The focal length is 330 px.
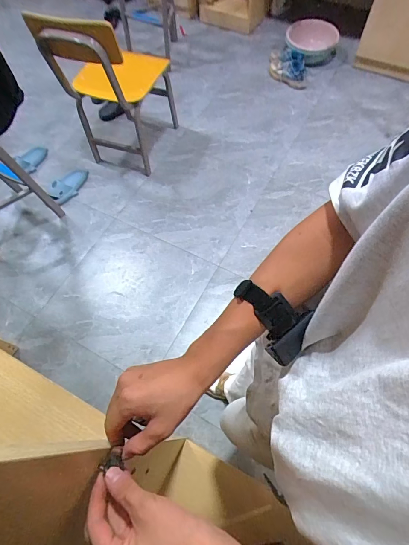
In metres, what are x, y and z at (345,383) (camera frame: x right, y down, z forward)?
(0.112, 0.088, 0.260)

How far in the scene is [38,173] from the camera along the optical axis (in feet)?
5.852

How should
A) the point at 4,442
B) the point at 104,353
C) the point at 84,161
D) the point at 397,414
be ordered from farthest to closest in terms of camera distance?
the point at 84,161 > the point at 104,353 > the point at 4,442 > the point at 397,414

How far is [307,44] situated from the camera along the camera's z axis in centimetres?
173.3

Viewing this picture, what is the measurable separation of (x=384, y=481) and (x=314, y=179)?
1541mm

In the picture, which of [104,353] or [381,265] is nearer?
[381,265]

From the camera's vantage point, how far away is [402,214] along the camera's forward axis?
0.235 m

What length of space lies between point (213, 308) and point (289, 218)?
553 mm

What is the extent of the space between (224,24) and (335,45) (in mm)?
687

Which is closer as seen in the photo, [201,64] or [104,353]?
[104,353]

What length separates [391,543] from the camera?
19.2 cm

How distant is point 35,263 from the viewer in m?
1.501

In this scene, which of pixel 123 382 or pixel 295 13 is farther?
pixel 295 13

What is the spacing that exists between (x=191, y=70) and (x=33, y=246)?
136.8cm

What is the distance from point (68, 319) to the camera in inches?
53.76

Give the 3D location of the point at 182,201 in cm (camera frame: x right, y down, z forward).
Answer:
(-10.9, -34.6, 158.4)

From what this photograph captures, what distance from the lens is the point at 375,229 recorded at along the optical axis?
257mm

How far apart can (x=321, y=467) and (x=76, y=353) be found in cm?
122.4

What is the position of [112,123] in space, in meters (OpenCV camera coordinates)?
(-0.516, -0.833, 1.818)

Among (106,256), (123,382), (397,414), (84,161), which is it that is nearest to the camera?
(397,414)

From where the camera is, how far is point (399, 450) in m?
0.197

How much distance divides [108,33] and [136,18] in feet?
3.284

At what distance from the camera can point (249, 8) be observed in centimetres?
175.9
